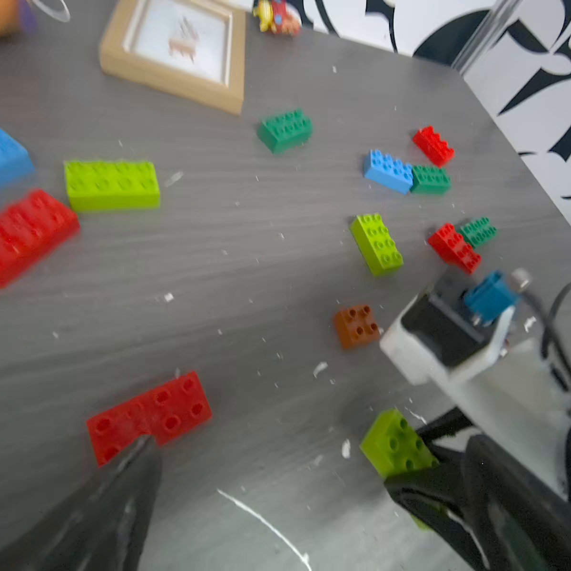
If we only count the gripper's forward direction, how far is the lime brick at 102,185 from the fingertips in inches? Use a full sentence.
Answer:
The approach depth from the fingertips to the lime brick at 102,185 is about 7.5 inches.
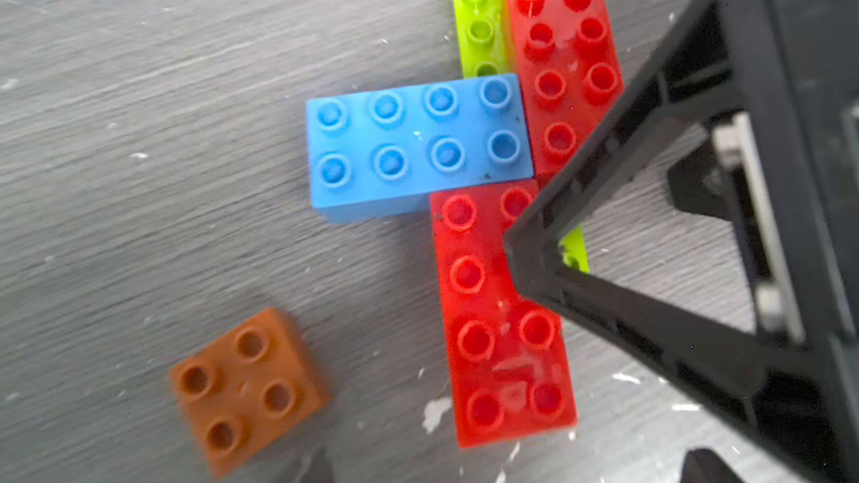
If we only count the gripper's forward direction, how far is the orange-brown square brick at 248,388 from the fingertips in inches? Use a full sentence.
Answer:
The approach depth from the fingertips to the orange-brown square brick at 248,388 is about 1.6 inches.
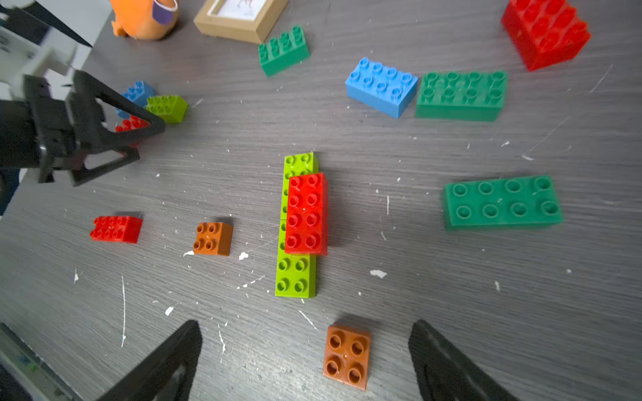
If we only count the gripper's forward direction, how far is the red lego brick at 549,34 from the fingertips in inches? Use a full sentence.
Answer:
The approach depth from the fingertips to the red lego brick at 549,34 is about 5.9 inches.
